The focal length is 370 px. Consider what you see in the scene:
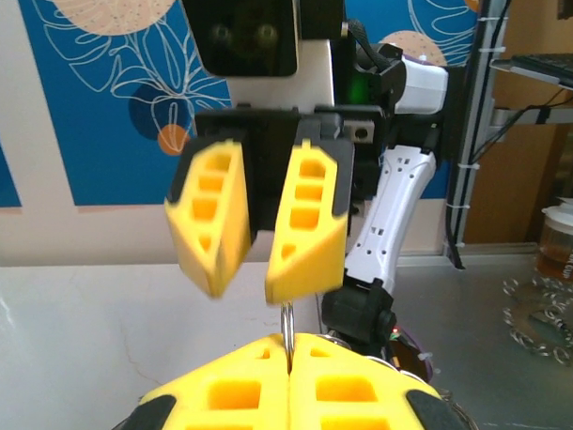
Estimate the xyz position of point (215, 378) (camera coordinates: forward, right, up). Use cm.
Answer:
(7.1, -1.4, -3.2)

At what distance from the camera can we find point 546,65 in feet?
1.783

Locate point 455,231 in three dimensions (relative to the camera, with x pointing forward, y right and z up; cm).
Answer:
(76.1, 34.8, -3.4)

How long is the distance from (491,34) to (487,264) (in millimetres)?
435

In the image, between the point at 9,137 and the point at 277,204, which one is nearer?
the point at 277,204

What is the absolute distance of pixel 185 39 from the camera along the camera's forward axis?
2.085ft

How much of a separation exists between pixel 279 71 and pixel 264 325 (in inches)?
20.31

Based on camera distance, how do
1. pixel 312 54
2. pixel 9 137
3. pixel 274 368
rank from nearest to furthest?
pixel 274 368 < pixel 312 54 < pixel 9 137

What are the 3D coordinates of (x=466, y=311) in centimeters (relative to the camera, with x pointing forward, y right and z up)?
(62.8, 30.7, -16.5)

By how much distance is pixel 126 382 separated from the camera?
20.04 inches

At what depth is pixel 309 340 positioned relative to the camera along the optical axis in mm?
85

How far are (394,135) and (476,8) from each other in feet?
1.048

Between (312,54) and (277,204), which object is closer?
(312,54)

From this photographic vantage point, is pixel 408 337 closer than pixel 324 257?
No

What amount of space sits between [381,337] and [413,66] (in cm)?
30.7

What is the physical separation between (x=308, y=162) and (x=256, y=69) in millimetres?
45

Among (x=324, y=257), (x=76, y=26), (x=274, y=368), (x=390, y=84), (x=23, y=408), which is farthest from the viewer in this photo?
(x=76, y=26)

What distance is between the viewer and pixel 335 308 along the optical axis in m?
0.450

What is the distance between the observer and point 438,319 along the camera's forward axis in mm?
613

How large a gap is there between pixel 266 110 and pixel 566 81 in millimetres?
546

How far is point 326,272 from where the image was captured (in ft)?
0.450

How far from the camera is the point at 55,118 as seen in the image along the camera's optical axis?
69.4 cm

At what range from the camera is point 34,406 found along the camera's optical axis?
477 millimetres
